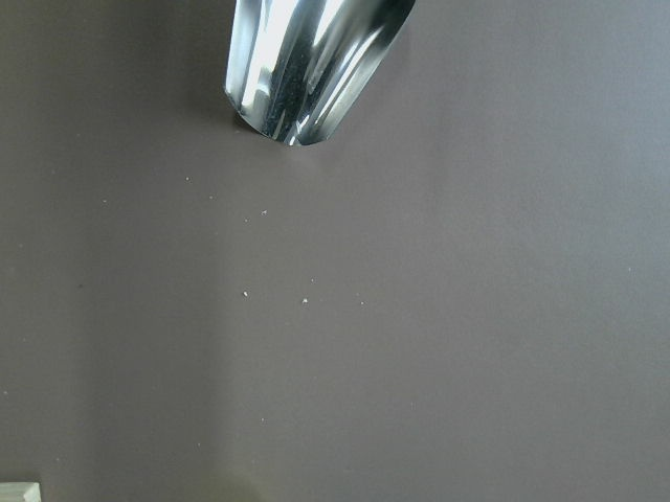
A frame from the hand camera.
the spot at pixel column 54, row 419 distance from lens ... 12.7 in
the metal scoop at column 309, row 63 range from camera ... 11.3 in
distance the spot at pixel column 102, row 52 to the metal scoop at column 309, row 63 ... 5.1 in
Distance (the spot at pixel column 295, row 234, the spot at pixel column 54, row 419) ... 8.0 in
